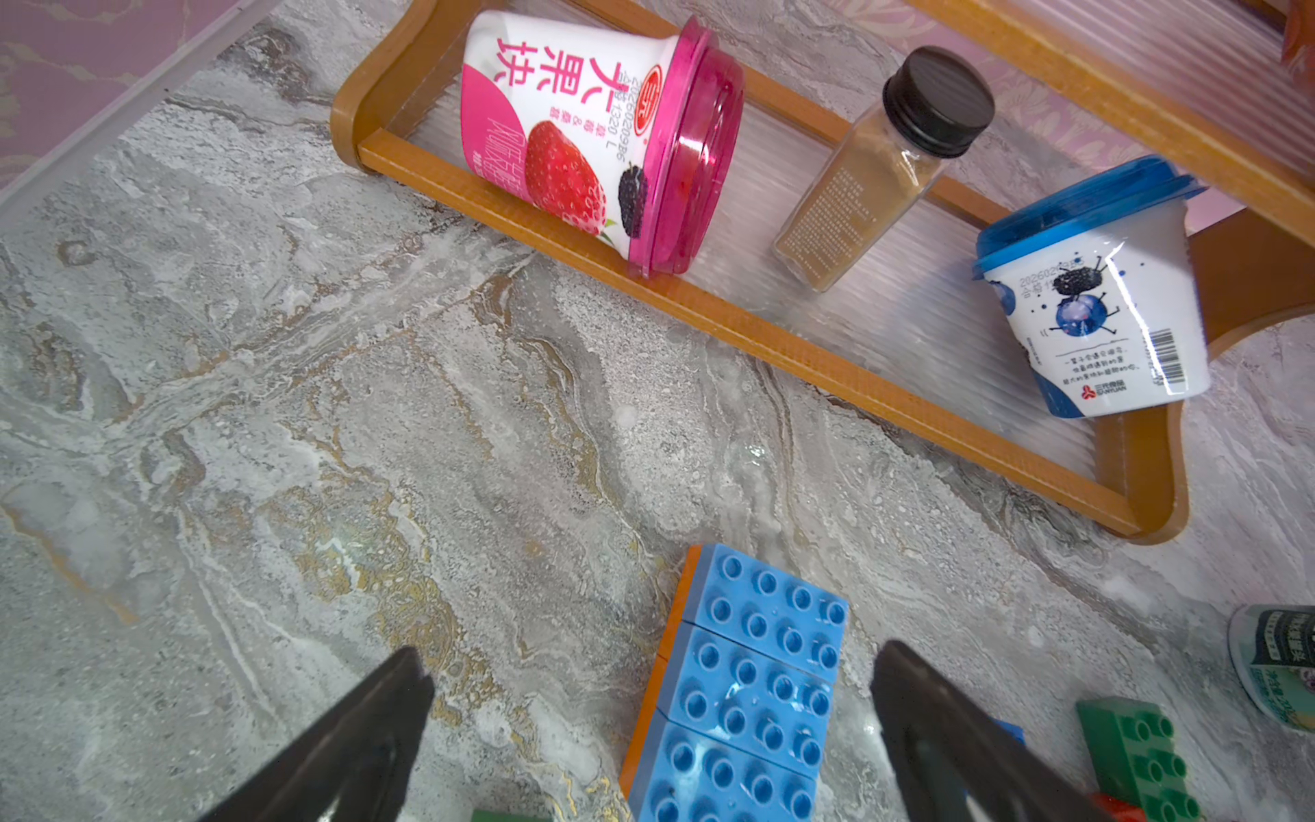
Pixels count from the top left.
Query: Which way does the spice bottle located at column 933, row 109 travel if it's shoved outward, away from the photo's middle, left or right?
Result: Right
Query: If a curtain were drawn across the photo starting from the left edge, would the spice bottle located at column 933, row 109 be hidden before the centre is?
Result: No
